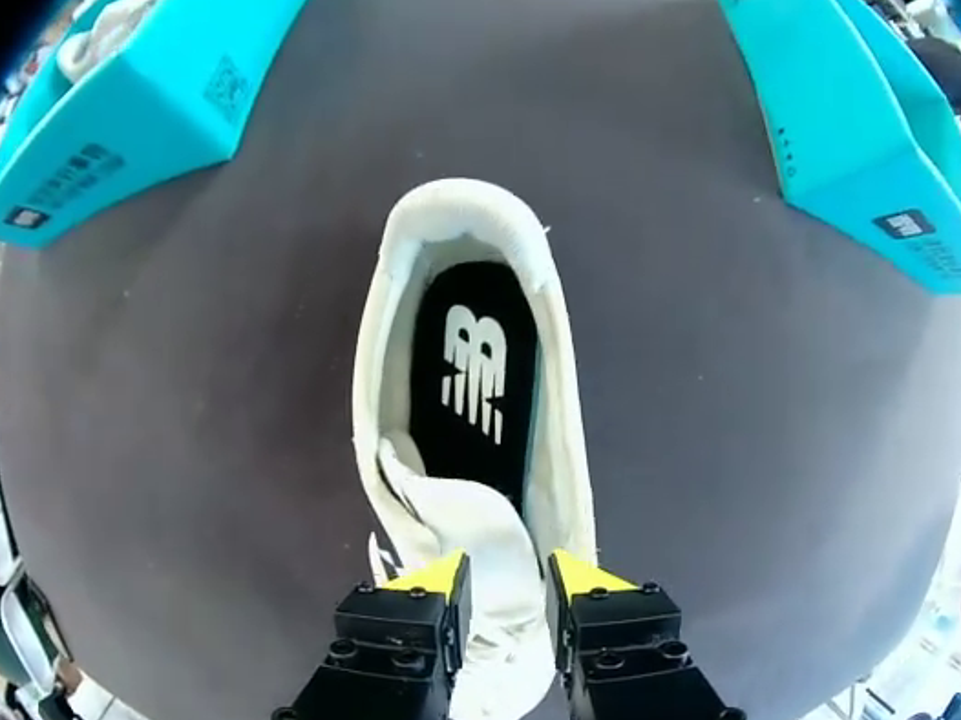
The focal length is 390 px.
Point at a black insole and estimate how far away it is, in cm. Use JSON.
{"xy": [474, 349], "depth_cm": 16.6}
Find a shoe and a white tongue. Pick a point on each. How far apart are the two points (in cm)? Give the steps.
Shoe: at (470, 441), depth ≈ 17.2 cm
White tongue: at (470, 518), depth ≈ 10.9 cm
Difference across the image ≈ 1.9 cm
Depth difference = 17.2 - 10.9 = 6.3 cm
Distance = √(difference across the image² + depth difference²) = √(1.9² + 6.3²) = 6.6 cm
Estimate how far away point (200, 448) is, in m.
0.196
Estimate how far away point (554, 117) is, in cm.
19.3
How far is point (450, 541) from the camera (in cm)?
11.5
